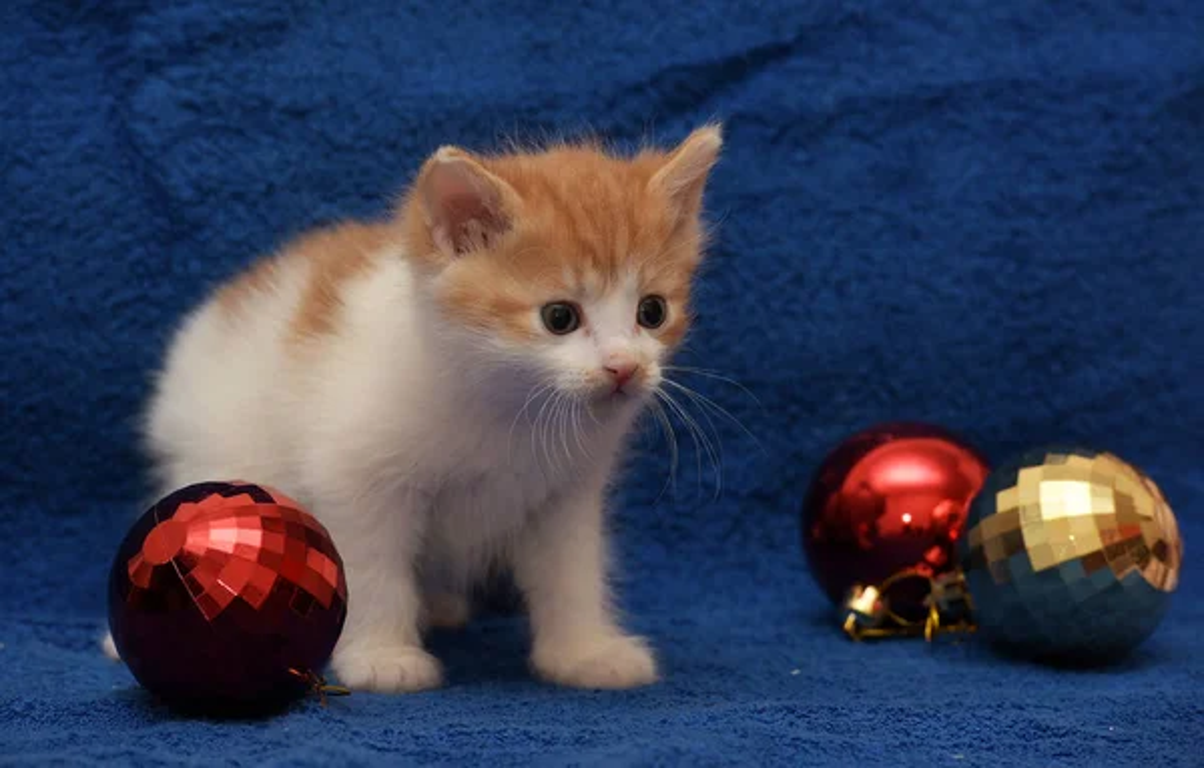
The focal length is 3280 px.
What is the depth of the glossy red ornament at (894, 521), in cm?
95.3
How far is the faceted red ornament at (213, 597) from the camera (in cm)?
82.9
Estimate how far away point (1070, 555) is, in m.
0.898
